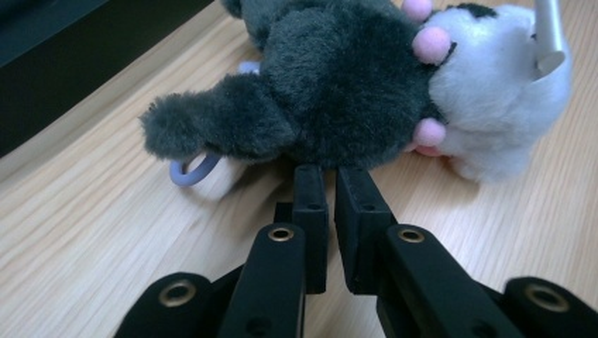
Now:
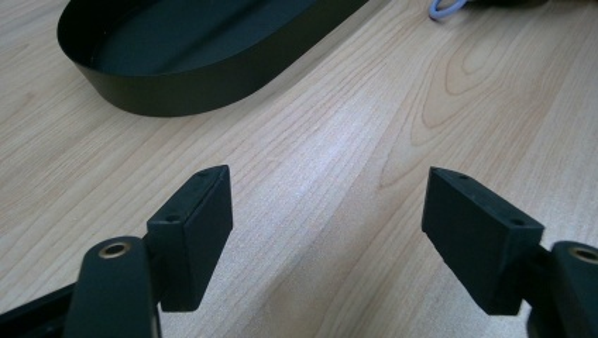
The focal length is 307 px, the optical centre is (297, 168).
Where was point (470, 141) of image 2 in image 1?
hidden
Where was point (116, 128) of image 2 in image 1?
out of view
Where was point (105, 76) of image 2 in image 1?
out of view
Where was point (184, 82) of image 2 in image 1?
out of view
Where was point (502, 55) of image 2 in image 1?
hidden
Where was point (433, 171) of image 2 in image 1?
on the gripper
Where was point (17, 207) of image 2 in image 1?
out of view
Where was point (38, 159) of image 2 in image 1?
out of view
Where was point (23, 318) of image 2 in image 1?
on the gripper
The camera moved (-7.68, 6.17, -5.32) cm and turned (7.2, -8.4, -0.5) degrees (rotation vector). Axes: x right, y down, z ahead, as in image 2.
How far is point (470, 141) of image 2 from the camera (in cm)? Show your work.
Same point in image 1: hidden, so can't triangulate
Depth ≈ 15.4 cm
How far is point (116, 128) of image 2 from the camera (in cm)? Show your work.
Same point in image 1: out of view, so can't triangulate
Depth ≈ 18.0 cm
